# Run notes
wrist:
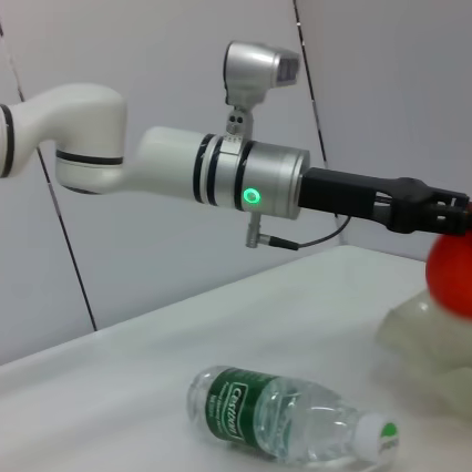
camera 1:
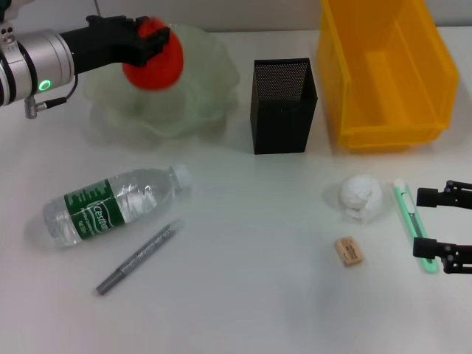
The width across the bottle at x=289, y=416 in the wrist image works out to 6cm.
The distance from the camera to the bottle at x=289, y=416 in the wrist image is 48cm.
